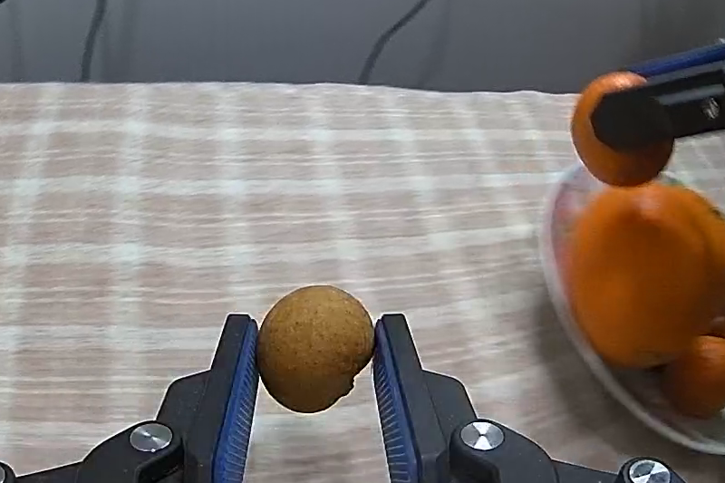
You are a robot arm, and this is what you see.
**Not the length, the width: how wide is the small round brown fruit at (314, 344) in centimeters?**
approximately 2.2 centimeters

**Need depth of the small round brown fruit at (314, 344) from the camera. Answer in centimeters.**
approximately 10.8 centimeters

